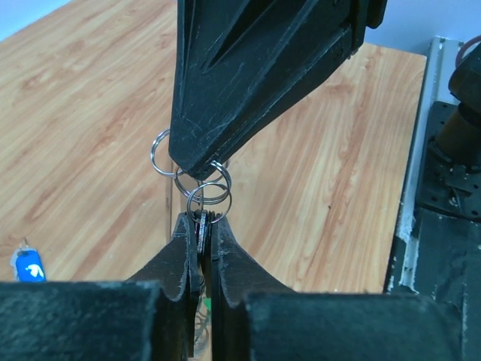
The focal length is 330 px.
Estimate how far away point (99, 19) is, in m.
0.645
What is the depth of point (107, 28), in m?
0.618
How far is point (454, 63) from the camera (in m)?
0.532
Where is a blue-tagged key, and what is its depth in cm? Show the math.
Location: (25, 262)
Opposite edges: (13, 267), (40, 258)
Apparent size = sqrt((40 - 13)^2 + (267 - 258)^2) = 28 px
Actual size ≈ 2.6 cm
Depth = focal length * actual size / apparent size = 330 * 2.6 / 28 = 30.6 cm
